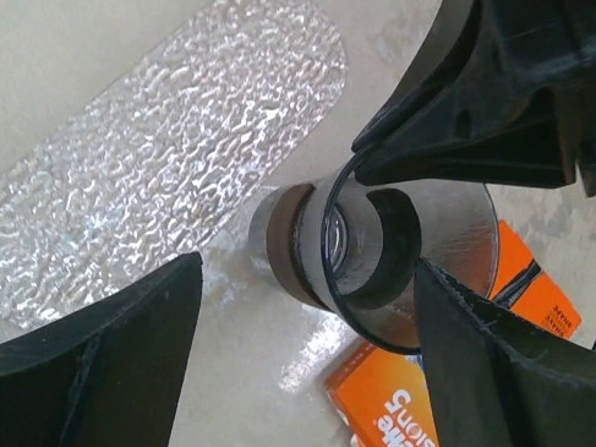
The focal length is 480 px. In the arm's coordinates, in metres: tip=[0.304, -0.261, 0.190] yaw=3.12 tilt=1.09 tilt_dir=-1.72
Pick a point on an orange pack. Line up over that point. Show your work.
Orange pack: pixel (377, 391)
Going straight down, the gripper lands at: (271, 278)
Gap right in the picture ≈ 0.081 m
Gap up in the picture ≈ -0.066 m
Picture right, in the arm's axes = (cos(yaw), sin(yaw)) = (cos(3.12), sin(3.12)) = (-1.000, 0.022)
Picture up, in the arm's axes = (-sin(yaw), cos(yaw)) = (-0.022, -1.000)
Move = gap right × picture right + gap up × picture up = 0.081 × (-1.000, 0.022) + (-0.066) × (-0.022, -1.000) = (-0.080, 0.068) m
Goal = tip + move = (0.304, -0.261) + (-0.080, 0.068) = (0.224, -0.193) m
Distance to move = √((-0.080)² + 0.068²) = 0.105 m
Already lined up (within 0.02 m)? 0.105 ≥ 0.02, so no
